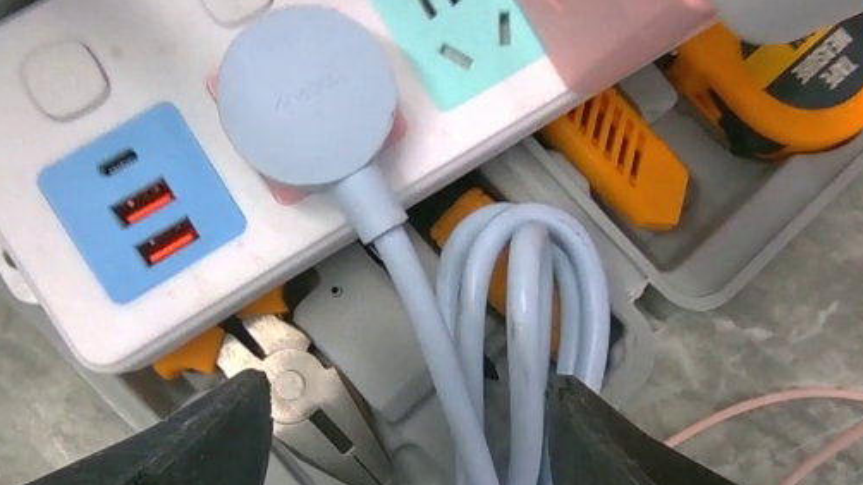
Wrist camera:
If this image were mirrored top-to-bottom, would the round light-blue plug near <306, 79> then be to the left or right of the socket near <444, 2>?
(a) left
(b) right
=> (a) left
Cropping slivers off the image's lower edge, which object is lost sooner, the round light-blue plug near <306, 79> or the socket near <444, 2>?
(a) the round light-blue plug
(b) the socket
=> (a) the round light-blue plug
